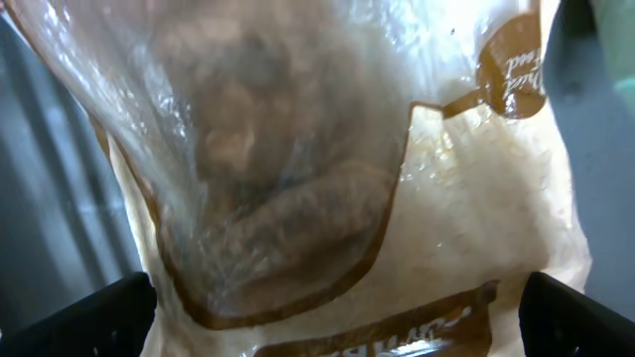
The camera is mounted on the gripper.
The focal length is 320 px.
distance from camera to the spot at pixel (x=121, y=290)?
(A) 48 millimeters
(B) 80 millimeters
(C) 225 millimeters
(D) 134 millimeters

B

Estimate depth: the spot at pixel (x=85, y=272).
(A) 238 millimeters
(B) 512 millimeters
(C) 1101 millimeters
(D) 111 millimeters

D

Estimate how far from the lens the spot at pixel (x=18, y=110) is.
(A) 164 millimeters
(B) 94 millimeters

B

